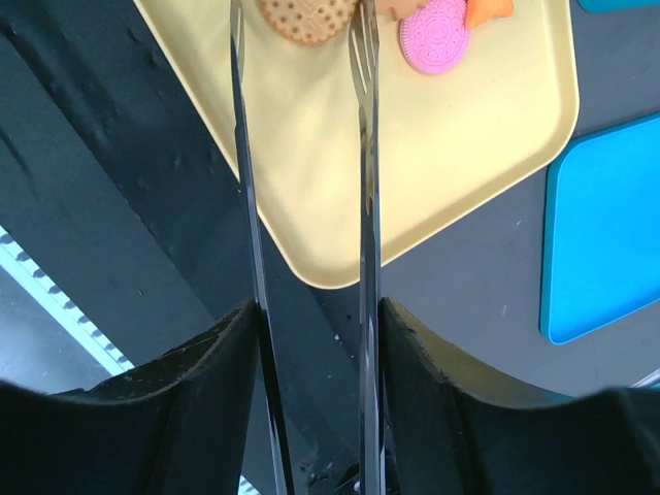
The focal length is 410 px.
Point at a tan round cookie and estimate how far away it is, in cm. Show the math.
Position in the image: (305, 21)
Opposite edges: (268, 22), (348, 22)
Size in pixels = 348 - 268 = 80 px
Physical size ≈ 3.8 cm
Distance from the camera = focal length × physical size / size in pixels = 410 × 3.8 / 80 = 19.5 cm
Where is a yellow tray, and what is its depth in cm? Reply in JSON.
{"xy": [466, 131], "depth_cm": 25.9}
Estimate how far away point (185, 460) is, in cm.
6.7
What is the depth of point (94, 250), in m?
0.206
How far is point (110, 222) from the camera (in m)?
0.204
